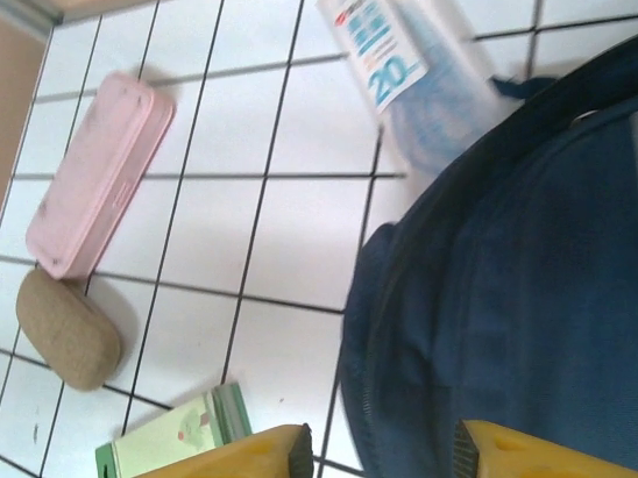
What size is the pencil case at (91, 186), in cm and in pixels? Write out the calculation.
Real size ≈ 20.2 cm
Edge pixels: (47, 272), (145, 85)
Size in pixels = √((145 - 47)² + (272 - 85)²) = 211 px
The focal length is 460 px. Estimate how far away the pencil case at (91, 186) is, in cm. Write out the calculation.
Depth = focal length · real size / size in pixels = 460 · 20.2 / 211 = 44.0 cm
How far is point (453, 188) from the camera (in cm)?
22.0
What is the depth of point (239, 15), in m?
0.43
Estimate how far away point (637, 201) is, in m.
0.17
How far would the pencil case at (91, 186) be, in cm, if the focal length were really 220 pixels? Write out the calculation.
Depth = focal length · real size / size in pixels = 220 · 20.2 / 211 = 21.1 cm
